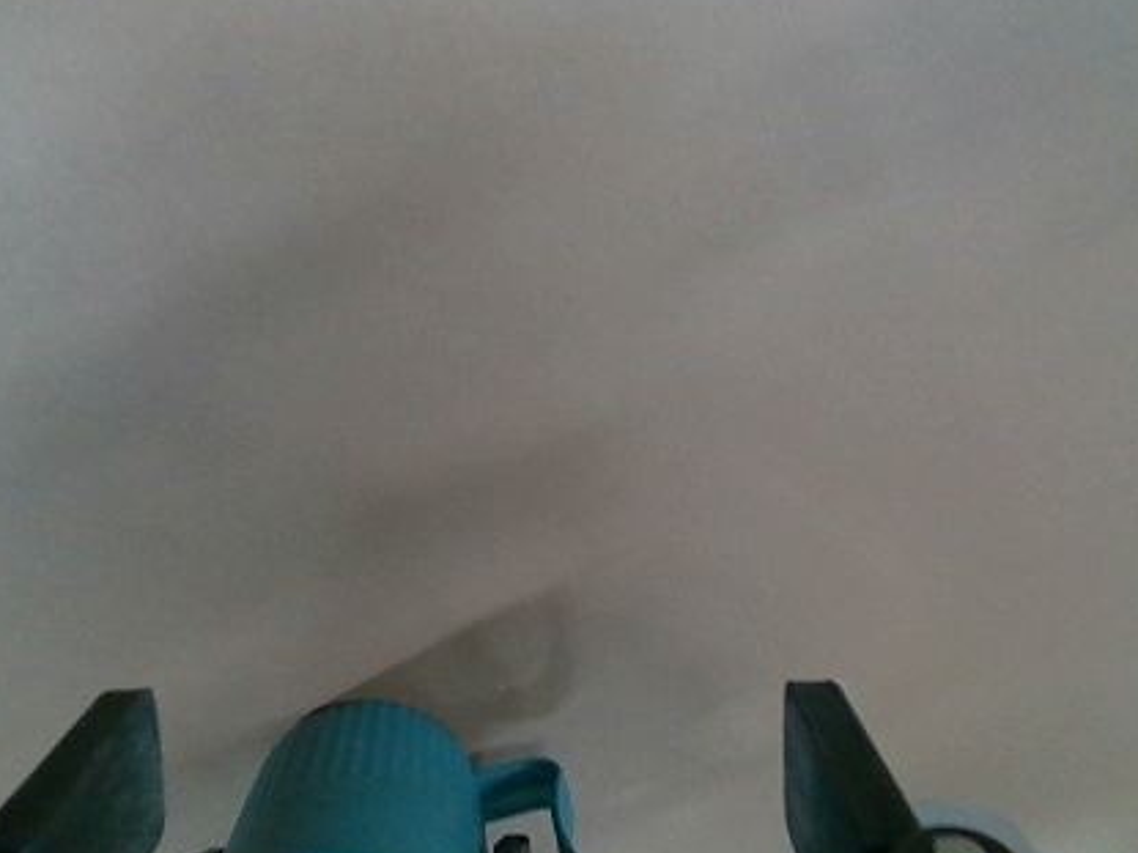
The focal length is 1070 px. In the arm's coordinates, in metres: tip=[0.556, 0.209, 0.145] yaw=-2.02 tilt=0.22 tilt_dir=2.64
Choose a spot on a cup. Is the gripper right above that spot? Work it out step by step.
Cup: at (349, 810)
Where the gripper would land: (505, 361)
Offset right in the image ≈ -0.040 m
Offset up in the image ≈ -0.097 m
Image right, in the arm's axes = (cos(yaw), sin(yaw)) = (cos(-2.02), sin(-2.02)) = (-0.434, -0.901)
Image up, in the arm's axes = (-sin(yaw), cos(yaw)) = (0.901, -0.434)
Move = offset right × image right + offset up × image up = -0.040 × (-0.434, -0.901) + (-0.097) × (0.901, -0.434) = (-0.070, 0.078) m
Target = tip + move = (0.556, 0.209) + (-0.070, 0.078) = (0.486, 0.287) m
Length of the move = √((-0.070)² + 0.078²) = 0.105 m
Lined up (within 0.02 m)? 0.105 ≥ 0.02, so no
